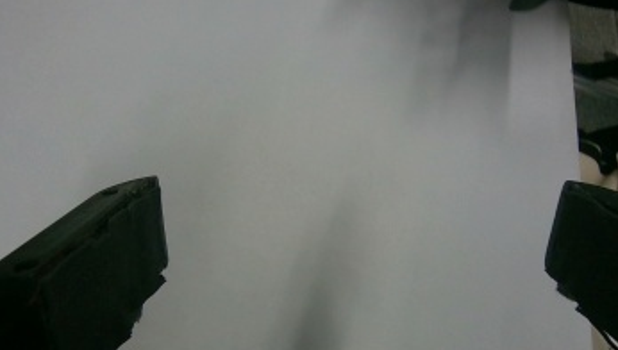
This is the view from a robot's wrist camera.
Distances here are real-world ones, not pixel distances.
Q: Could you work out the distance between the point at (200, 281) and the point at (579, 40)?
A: 142.0 cm.
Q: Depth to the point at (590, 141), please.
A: 33.3 cm.
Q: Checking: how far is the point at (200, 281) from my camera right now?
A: 17.0 cm.
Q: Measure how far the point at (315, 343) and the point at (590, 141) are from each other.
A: 31.5 cm.
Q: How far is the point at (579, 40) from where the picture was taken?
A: 117.6 cm.
